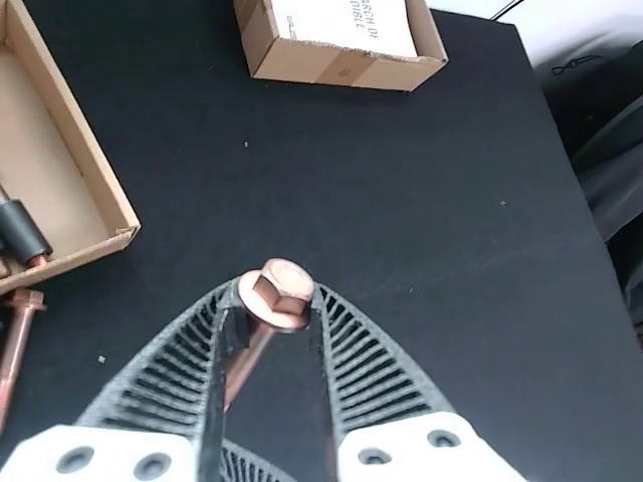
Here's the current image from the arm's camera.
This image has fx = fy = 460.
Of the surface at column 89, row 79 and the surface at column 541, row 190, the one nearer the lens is the surface at column 89, row 79.
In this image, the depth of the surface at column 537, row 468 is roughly 412 millimetres.
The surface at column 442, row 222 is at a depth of 441 millimetres.
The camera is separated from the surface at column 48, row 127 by 286 millimetres.
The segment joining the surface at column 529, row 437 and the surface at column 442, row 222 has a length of 211 millimetres.
